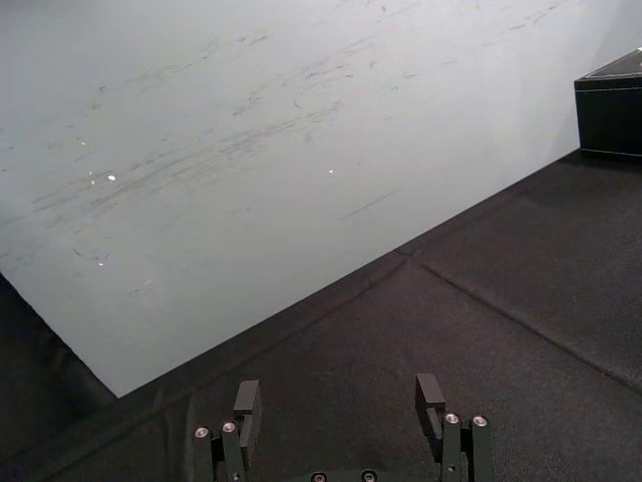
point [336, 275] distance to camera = 71 centimetres
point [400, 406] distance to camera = 34 centimetres
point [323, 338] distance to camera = 47 centimetres
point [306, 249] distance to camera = 69 centimetres
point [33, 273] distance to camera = 63 centimetres
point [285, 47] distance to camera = 61 centimetres
